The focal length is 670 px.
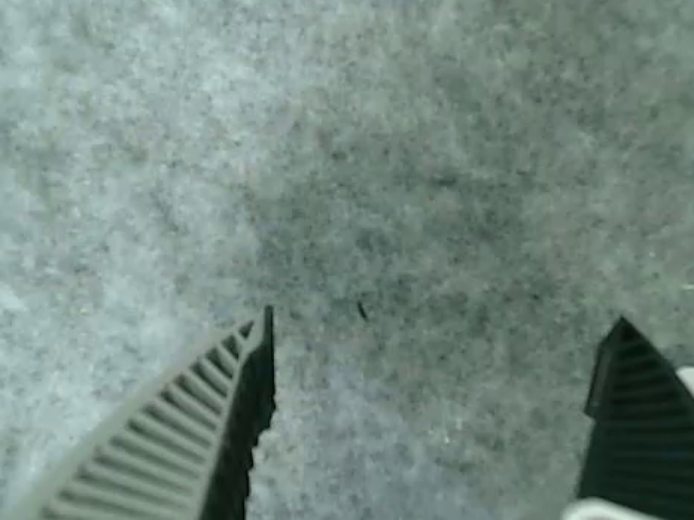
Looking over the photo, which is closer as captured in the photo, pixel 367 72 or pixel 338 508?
pixel 367 72

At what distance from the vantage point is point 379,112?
0.118 metres

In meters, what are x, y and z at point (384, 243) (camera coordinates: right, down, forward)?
(0.007, -0.003, 0.125)

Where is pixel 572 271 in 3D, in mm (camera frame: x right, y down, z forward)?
(43, 2, 129)

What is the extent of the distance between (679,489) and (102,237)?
0.098 meters

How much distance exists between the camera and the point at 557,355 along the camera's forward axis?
0.134 meters

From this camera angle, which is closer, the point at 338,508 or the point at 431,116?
the point at 431,116

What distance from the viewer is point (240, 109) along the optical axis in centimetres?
11.6

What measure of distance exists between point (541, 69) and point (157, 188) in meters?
0.072

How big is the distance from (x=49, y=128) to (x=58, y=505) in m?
0.065

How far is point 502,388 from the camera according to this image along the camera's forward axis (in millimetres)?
135

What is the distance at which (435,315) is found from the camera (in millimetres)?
130

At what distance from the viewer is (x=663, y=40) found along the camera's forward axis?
0.119 metres

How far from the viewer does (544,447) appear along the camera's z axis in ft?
0.457

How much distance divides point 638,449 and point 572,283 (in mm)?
45

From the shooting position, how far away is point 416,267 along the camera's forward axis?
4.99 inches

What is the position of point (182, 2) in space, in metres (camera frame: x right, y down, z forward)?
(-0.028, -0.043, 0.111)

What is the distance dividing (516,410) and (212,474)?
72 millimetres

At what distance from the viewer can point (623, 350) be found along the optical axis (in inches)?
4.41
